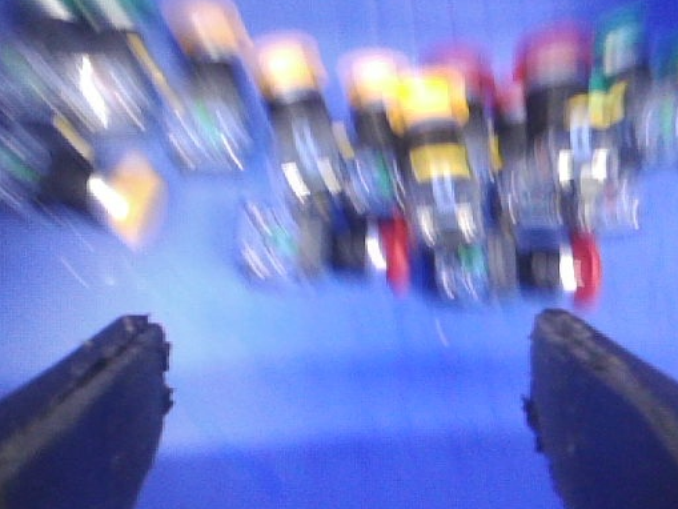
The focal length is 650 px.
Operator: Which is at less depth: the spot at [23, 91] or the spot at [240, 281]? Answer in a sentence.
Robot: When the spot at [23, 91] and the spot at [240, 281] are compared by distance to the camera, the closer is the spot at [23, 91].
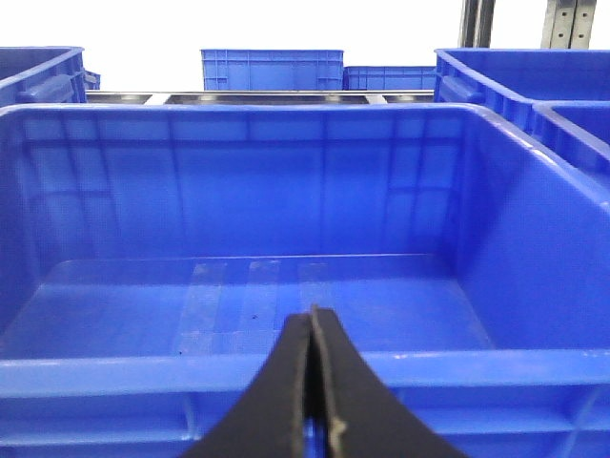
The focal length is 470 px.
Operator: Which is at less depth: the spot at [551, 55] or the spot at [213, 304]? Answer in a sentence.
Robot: When the spot at [551, 55] and the spot at [213, 304] are compared by distance to the camera, the closer is the spot at [213, 304].
